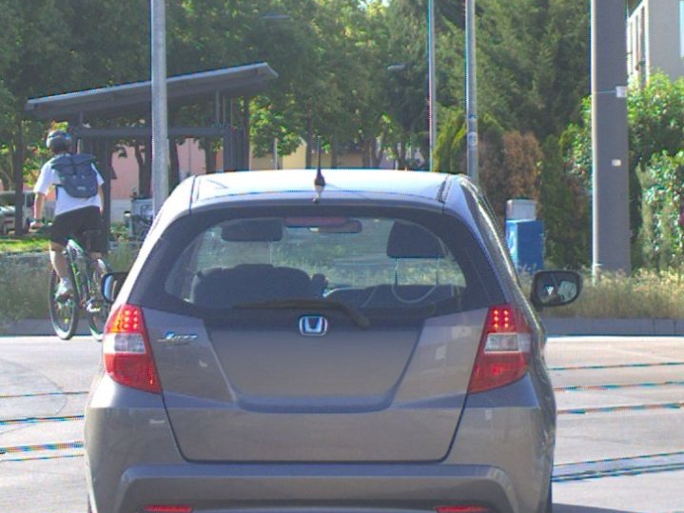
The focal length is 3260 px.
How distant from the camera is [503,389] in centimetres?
1104

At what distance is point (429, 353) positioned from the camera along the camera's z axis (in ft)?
35.5

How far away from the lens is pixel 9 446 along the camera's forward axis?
58.3 feet

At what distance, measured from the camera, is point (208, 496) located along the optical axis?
36.1ft

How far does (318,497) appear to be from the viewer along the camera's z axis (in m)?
10.8

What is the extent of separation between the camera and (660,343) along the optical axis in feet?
91.4

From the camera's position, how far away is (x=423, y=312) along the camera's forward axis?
40.5 feet

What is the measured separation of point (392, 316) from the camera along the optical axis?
12.4 meters

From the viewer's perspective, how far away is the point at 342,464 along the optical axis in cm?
1084
